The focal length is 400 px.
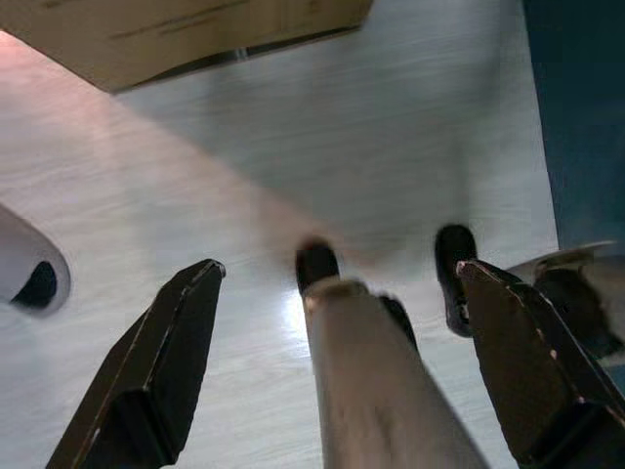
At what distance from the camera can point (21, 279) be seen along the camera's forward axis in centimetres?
55.2

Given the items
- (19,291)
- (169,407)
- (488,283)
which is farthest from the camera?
(19,291)

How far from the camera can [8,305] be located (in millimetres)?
597

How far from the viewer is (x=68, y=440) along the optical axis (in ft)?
0.205

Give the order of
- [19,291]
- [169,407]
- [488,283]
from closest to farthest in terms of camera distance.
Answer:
[169,407], [488,283], [19,291]

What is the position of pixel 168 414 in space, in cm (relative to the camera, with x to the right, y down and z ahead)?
(-2.7, 3.3, 7.3)

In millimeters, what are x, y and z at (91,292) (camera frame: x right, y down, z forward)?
(-335, 88, 592)

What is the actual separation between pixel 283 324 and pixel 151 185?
28.7 cm

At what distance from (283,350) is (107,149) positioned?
0.399 metres

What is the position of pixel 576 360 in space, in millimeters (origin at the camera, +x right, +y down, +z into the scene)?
(47, 23, 71)

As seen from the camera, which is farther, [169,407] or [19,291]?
[19,291]

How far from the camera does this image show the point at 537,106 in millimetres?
612

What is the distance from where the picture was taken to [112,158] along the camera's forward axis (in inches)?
23.09

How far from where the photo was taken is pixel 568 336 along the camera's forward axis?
7.5 cm

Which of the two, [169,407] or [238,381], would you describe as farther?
[238,381]

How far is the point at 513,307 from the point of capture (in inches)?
3.36

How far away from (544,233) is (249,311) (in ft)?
1.548

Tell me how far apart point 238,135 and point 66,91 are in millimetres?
263

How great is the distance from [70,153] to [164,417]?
0.634 metres

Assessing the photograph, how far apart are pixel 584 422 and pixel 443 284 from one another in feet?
1.745

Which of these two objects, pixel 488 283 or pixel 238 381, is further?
pixel 238 381

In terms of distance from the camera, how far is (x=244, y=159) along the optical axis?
589 mm

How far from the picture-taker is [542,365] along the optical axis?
0.244 ft
